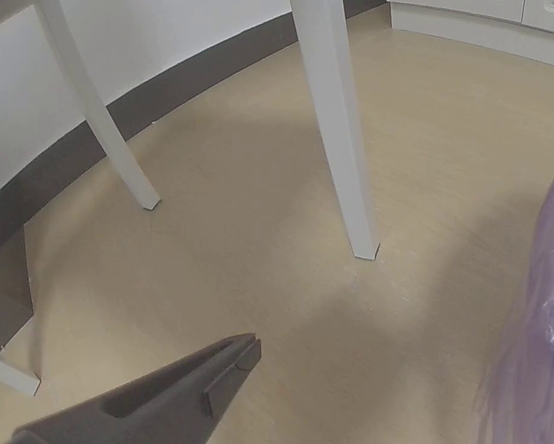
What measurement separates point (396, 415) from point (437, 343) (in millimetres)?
77

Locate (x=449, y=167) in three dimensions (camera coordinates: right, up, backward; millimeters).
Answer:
(238, 75, -390)

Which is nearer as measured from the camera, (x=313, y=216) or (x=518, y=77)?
(x=313, y=216)

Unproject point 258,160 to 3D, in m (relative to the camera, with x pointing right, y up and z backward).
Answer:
(-0.033, 0.100, -0.532)

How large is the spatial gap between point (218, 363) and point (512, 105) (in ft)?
1.974

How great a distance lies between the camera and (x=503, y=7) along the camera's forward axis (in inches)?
18.77

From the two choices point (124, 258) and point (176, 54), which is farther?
point (176, 54)

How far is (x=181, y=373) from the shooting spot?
79mm

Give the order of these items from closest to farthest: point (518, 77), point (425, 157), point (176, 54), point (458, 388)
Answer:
point (458, 388), point (425, 157), point (518, 77), point (176, 54)

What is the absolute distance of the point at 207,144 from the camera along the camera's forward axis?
2.015 ft

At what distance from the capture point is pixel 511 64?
512 mm

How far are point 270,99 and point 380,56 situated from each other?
292mm

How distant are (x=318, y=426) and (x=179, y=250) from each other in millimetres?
292

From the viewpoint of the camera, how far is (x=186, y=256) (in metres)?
0.445

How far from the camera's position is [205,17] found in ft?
2.306

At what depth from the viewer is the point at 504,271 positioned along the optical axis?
0.275 meters

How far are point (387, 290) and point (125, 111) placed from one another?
0.685 metres

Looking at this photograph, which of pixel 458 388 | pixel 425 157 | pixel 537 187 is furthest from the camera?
pixel 425 157

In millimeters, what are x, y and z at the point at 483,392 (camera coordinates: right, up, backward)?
(165, -158, -218)

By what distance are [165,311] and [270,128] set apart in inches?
14.11

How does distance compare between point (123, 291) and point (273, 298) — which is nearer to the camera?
point (273, 298)

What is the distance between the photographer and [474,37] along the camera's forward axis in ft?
1.960

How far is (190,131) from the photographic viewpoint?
26.45 inches
